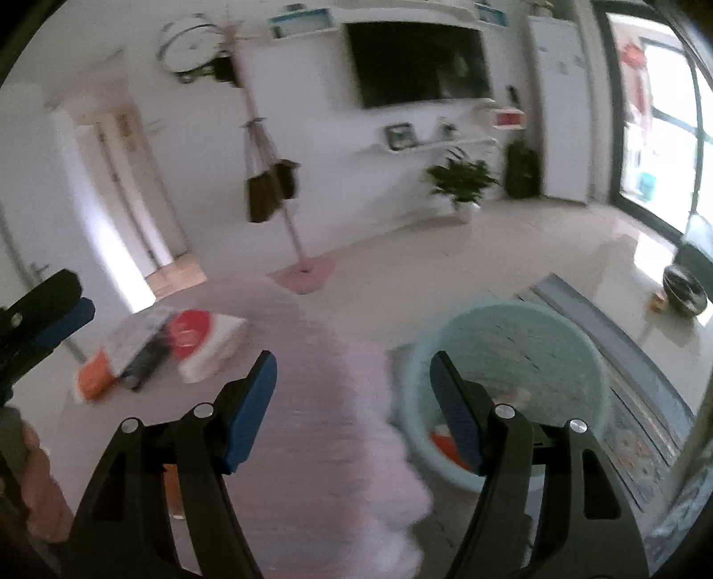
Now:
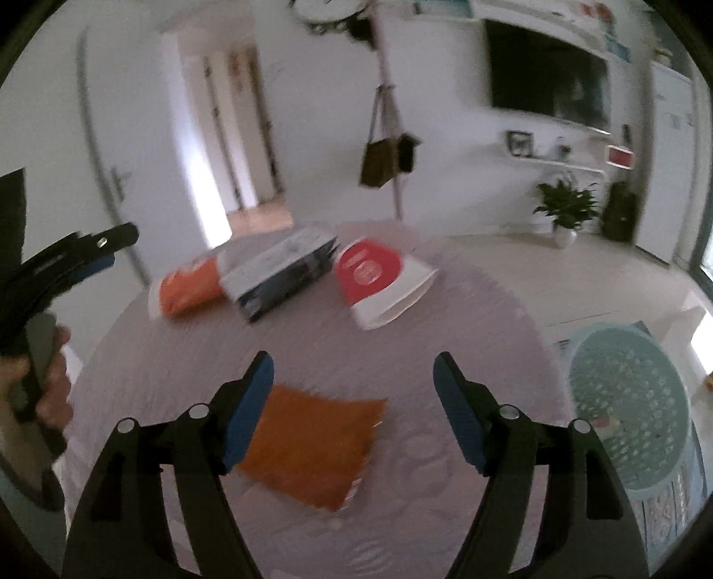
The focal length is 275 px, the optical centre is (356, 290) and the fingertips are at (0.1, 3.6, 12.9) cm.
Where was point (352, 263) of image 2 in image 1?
[175, 334]
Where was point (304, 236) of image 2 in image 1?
[157, 312]
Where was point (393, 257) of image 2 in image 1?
[205, 320]
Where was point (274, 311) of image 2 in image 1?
[149, 378]
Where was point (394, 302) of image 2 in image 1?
[208, 357]
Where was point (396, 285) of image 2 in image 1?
[207, 343]
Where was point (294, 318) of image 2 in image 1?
[163, 380]
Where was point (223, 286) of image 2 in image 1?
[111, 368]
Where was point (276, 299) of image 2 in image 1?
[146, 370]
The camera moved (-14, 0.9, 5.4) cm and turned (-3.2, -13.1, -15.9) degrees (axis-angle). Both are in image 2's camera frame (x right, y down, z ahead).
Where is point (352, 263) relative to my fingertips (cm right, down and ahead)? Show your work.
Same point in image 1: (175, 334)
Lens distortion: too large to triangulate
Depth ≈ 24.9 cm
Right of the camera = (x - centre x) × depth / focal length = (352 - 356) × 24.9 / 275 = -0.4 cm
Down from the camera = (y - centre y) × depth / focal length = (263 - 290) × 24.9 / 275 = -2.4 cm
Offset = (right, down, depth) - fingertips = (-0.4, -2.4, 24.9) - (0.1, 3.6, 12.9) = (-0.5, -6.0, 12.0) cm
Between the fingers? no
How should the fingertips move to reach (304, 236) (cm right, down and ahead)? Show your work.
Same point in image 1: (157, 312)
Lens distortion: too large to triangulate
Depth ≈ 31.8 cm
Right of the camera ≈ -6.2 cm
Down from the camera ≈ -6.3 cm
Offset = (right, down, depth) - fingertips = (-6.2, -6.3, 31.8) - (0.1, 3.6, 12.9) = (-6.3, -9.9, 18.9) cm
Between the fingers? no
